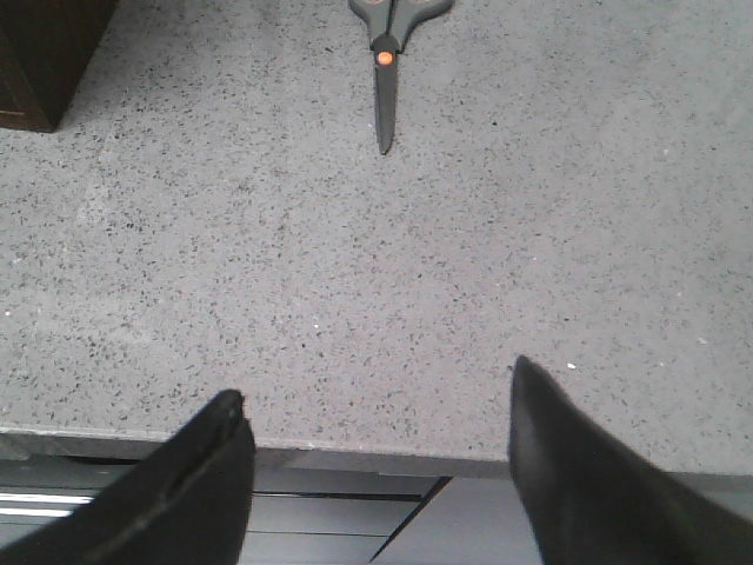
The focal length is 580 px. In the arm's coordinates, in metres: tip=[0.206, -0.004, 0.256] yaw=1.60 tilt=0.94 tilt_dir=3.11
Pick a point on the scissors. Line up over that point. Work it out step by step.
Scissors: pixel (391, 20)
Going straight down, the gripper lands at: (359, 545)
Gap right in the picture ~ 0.022 m
Gap up in the picture ~ 0.340 m
Picture right, in the arm's axes = (cos(yaw), sin(yaw)) = (cos(1.60), sin(1.60)) = (-0.029, 1.000)
Picture up, in the arm's axes = (-sin(yaw), cos(yaw)) = (-1.000, -0.029)
Move = gap right * picture right + gap up * picture up = 0.022 * (-0.029, 1.000) + 0.340 * (-1.000, -0.029) = (-0.341, 0.012) m
Target = tip + move = (0.206, -0.004) + (-0.341, 0.012) = (-0.135, 0.008) m
Distance to move = sqrt((-0.341)**2 + 0.012**2) = 0.341 m
Lined up already (within 0.02 m)? 0.341 >= 0.02, so no
